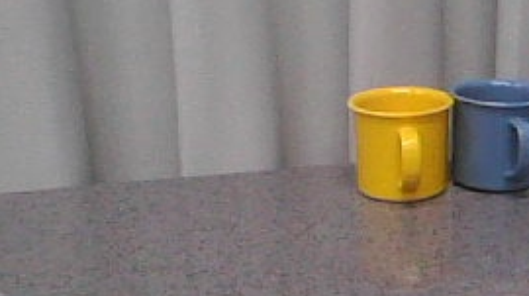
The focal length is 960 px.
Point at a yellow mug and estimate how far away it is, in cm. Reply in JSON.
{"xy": [398, 120], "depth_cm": 66.5}
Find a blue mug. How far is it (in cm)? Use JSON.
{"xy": [500, 114], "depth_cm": 68.5}
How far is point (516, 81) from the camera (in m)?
0.782
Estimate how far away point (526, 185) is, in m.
0.713
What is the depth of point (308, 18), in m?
0.751
